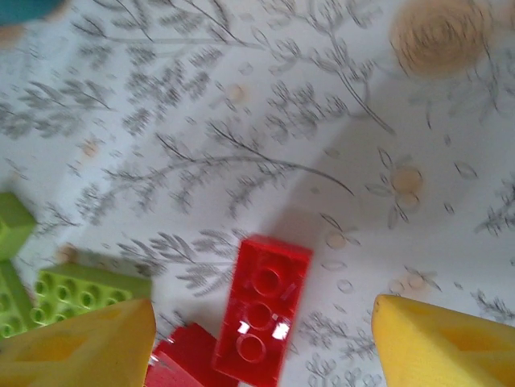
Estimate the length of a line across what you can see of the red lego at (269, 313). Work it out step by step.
Actual size ≈ 3.0 cm
Edge pixels: (228, 302), (293, 320)
Size in pixels = sqrt((293 - 228)^2 + (320 - 302)^2) = 67 px
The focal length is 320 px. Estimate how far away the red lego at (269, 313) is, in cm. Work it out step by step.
Depth = focal length * actual size / size in pixels = 320 * 3.0 / 67 = 14.3 cm
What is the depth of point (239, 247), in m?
0.138
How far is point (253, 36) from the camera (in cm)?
15.9
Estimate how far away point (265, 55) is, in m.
0.158
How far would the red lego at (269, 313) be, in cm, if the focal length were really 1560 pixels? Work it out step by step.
Depth = focal length * actual size / size in pixels = 1560 * 3.0 / 67 = 69.9 cm
